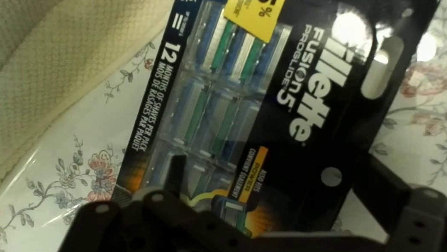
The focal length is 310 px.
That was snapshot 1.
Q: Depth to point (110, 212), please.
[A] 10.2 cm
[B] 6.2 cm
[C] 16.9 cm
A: A
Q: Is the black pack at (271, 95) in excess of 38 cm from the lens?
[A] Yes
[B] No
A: B
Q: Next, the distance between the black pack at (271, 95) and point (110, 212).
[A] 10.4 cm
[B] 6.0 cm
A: A
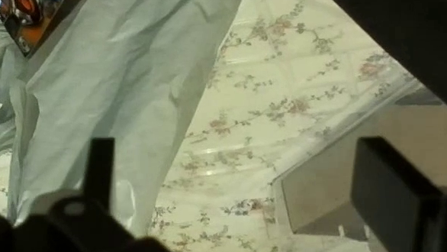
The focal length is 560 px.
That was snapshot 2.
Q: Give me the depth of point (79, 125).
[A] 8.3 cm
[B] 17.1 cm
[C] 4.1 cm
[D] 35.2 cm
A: D
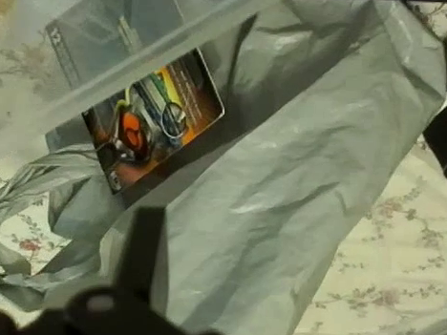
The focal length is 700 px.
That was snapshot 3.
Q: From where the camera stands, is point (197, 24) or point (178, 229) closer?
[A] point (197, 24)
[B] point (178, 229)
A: A
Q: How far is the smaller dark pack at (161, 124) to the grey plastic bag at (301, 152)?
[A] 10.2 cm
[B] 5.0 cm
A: A
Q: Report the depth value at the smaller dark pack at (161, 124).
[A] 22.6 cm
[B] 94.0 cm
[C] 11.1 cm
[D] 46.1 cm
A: D
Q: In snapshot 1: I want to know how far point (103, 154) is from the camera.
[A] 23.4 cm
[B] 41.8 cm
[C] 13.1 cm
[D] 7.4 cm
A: A
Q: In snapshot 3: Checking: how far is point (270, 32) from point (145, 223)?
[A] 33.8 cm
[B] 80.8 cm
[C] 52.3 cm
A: A
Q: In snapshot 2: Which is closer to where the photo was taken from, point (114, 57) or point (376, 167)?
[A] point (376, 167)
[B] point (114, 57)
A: A
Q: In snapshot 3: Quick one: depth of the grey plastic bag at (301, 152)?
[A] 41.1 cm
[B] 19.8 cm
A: A
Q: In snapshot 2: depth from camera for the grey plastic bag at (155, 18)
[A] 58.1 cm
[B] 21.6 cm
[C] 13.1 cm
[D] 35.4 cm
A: D
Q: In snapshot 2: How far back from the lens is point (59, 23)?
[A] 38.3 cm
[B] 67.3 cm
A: A
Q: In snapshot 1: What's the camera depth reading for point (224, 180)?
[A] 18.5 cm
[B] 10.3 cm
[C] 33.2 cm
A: A
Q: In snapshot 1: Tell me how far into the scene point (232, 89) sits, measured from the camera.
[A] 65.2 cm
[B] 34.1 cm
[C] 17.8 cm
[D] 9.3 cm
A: C
